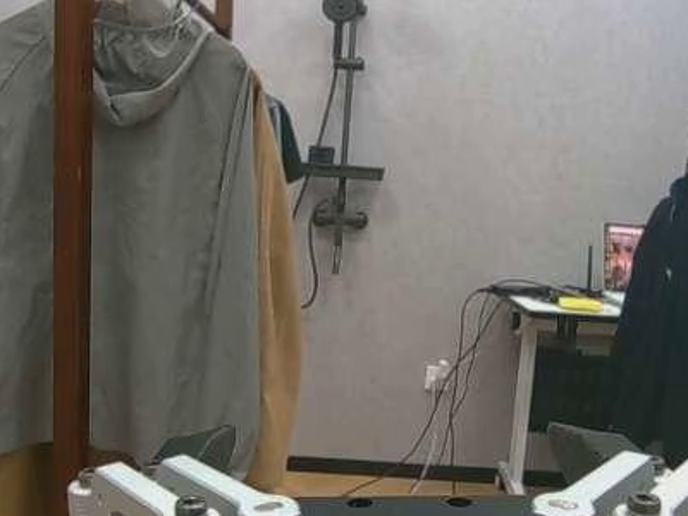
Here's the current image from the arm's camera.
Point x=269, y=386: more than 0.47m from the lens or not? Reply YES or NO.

YES

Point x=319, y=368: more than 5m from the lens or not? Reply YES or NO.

NO

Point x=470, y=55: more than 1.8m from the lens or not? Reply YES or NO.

YES

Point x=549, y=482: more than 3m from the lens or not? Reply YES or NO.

NO

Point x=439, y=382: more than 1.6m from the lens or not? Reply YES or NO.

YES

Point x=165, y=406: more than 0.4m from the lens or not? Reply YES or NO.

YES

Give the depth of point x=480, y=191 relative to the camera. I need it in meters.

2.42

